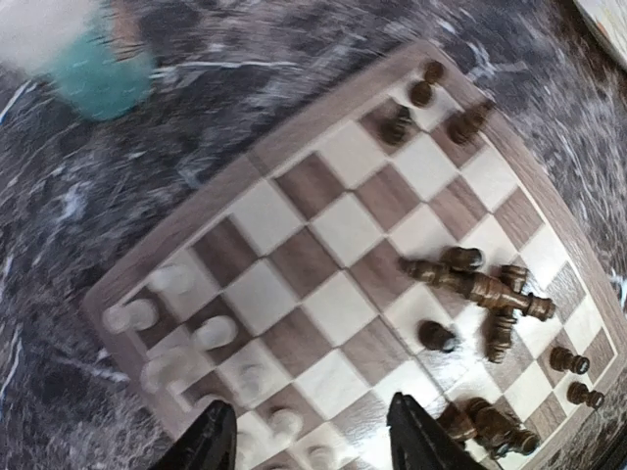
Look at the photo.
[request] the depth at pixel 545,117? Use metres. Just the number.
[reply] 0.209
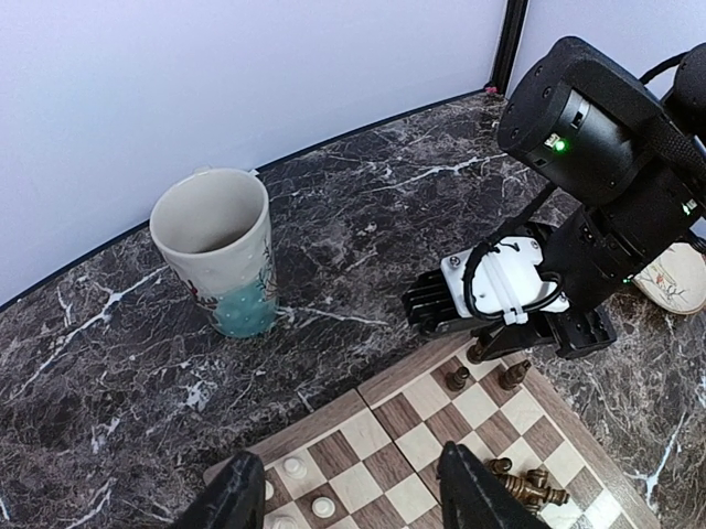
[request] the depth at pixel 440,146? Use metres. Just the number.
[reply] 0.542
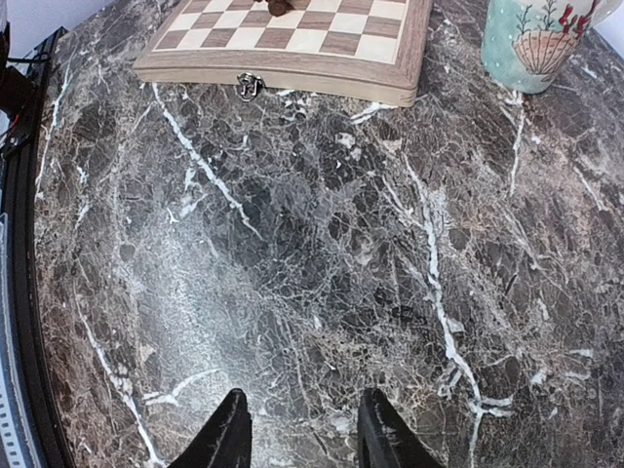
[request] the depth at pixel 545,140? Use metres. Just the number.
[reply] 0.220
